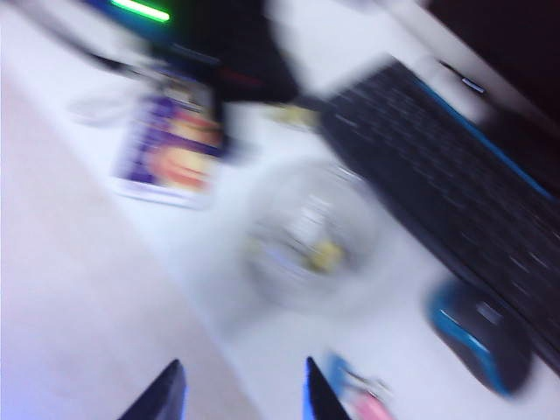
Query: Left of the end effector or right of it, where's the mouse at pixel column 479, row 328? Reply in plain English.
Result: In the photo, the mouse at pixel column 479, row 328 is found to the right of the gripper.
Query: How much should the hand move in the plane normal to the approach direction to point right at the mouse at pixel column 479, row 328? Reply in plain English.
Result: In the gripper's own frame, pointing the fingers straight at the mouse at pixel column 479, row 328 calls for a shift of 150 millimeters to the right and 150 millimeters down.
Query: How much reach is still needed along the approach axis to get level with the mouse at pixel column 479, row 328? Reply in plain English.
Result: Moving straight along its axis, the tool tip reaches the level of the mouse at pixel column 479, row 328 after 148 millimeters.
